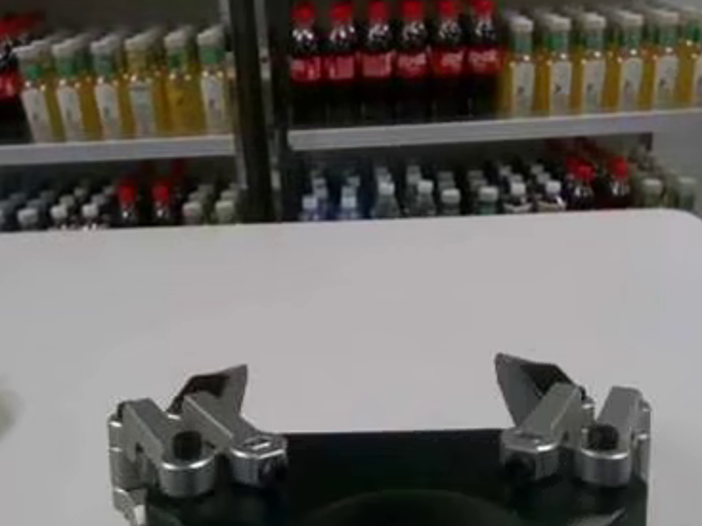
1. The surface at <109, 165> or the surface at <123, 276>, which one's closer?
The surface at <123, 276>.
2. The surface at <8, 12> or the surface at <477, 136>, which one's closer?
The surface at <477, 136>.
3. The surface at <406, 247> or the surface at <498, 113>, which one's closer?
The surface at <406, 247>.
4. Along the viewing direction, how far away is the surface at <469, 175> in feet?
4.7 feet.
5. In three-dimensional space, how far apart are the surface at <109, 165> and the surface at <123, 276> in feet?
3.7 feet.
